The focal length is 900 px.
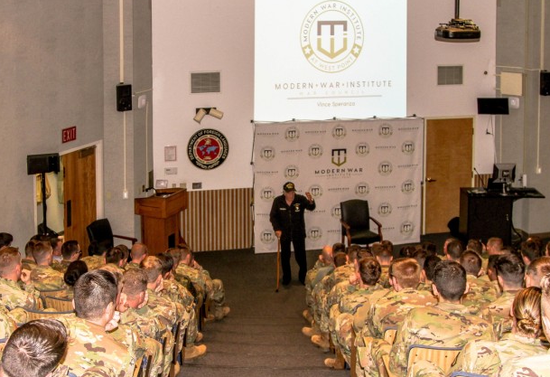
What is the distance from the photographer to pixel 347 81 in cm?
1343

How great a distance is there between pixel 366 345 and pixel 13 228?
4.67m

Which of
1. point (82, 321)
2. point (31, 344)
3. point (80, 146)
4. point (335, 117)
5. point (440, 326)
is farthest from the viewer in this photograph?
point (335, 117)

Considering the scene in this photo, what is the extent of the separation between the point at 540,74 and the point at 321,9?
3.52 m

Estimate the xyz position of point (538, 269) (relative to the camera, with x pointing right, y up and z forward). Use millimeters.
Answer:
(1787, -551, 6104)

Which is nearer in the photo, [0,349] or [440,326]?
[0,349]

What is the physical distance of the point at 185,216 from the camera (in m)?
13.4

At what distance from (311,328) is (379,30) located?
5574mm

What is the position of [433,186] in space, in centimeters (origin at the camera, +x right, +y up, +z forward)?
(250, 3, 1427)

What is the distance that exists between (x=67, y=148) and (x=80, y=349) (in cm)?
696

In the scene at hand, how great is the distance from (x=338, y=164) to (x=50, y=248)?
646cm

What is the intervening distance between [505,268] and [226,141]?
7617mm

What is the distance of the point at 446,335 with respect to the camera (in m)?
5.30

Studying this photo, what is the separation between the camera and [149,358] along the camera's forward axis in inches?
232

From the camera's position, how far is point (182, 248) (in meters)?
9.89

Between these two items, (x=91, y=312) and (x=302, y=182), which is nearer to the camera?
(x=91, y=312)

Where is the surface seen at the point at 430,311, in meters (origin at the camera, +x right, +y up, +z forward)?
(0.93, -0.73, 5.39)

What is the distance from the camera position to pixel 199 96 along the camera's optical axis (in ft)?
43.4

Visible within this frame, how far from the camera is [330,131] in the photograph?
1339 centimetres

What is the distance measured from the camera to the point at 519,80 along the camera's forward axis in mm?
13676

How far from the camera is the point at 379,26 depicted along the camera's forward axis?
528 inches

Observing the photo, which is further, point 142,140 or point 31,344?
point 142,140

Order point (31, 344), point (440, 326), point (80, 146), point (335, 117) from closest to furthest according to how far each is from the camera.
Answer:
point (31, 344)
point (440, 326)
point (80, 146)
point (335, 117)
